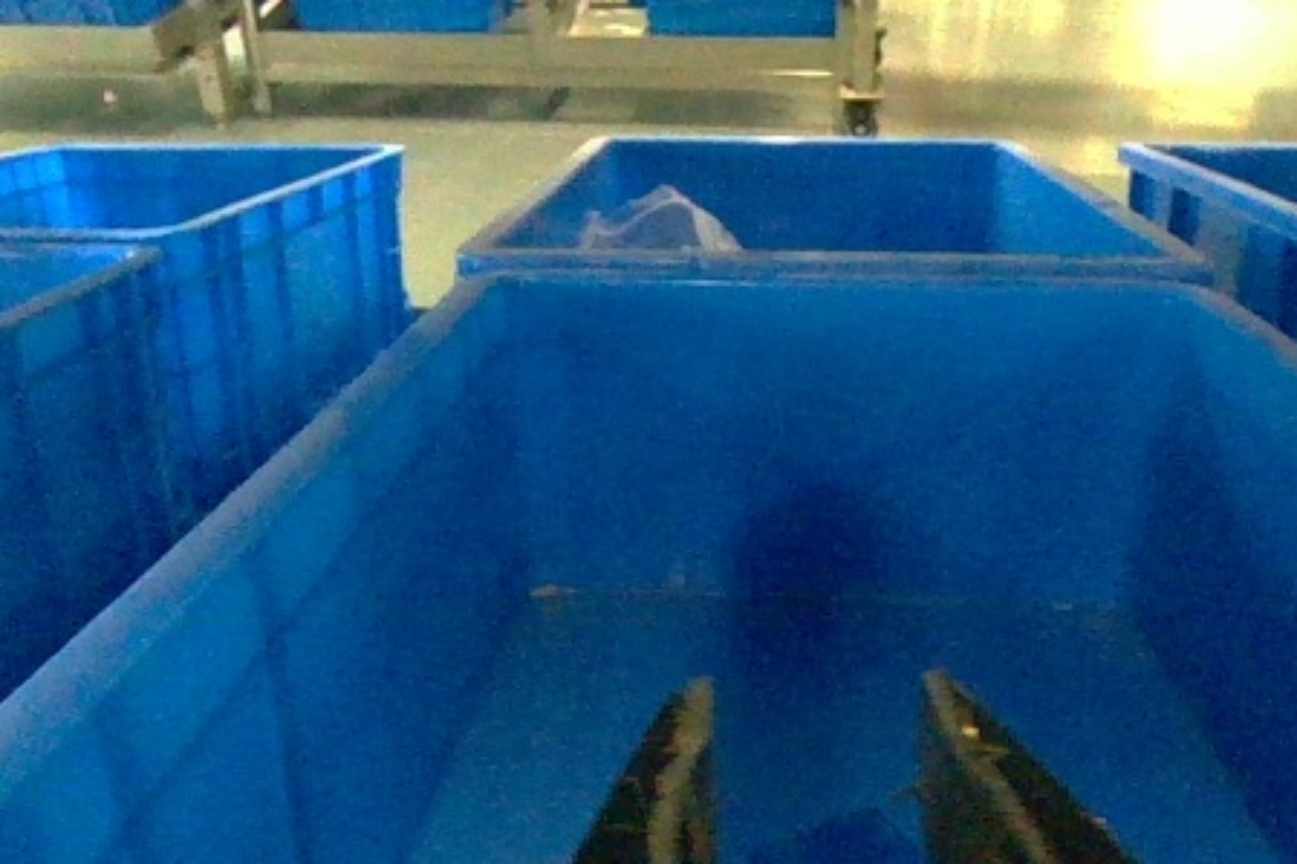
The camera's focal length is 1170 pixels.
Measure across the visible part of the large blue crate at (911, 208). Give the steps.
Actual size ≈ 34.0 cm
Endpoints: (521, 206), (1125, 210)
Size in pixels = √((1125 − 521)² + (210 − 206)²) = 604 px
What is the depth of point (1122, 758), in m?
0.45
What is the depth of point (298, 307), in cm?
76.4
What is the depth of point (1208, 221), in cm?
76.7
